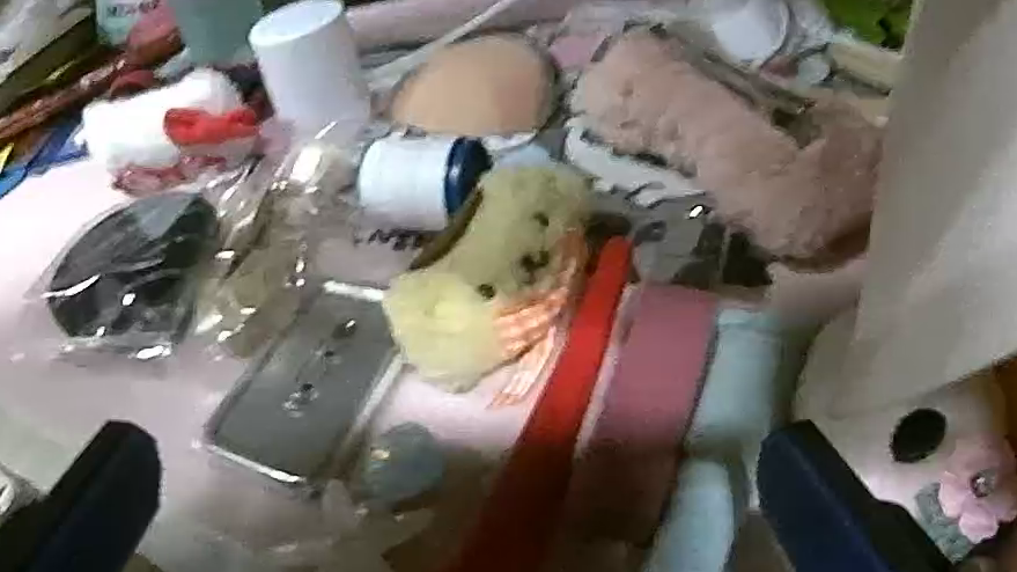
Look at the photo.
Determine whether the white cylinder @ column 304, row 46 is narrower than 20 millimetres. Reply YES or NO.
NO
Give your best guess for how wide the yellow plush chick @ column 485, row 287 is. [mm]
around 34 millimetres
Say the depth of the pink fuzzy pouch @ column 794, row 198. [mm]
around 172 millimetres
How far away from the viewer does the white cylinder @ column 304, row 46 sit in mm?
around 257 millimetres
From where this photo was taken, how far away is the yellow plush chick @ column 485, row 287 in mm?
around 173 millimetres
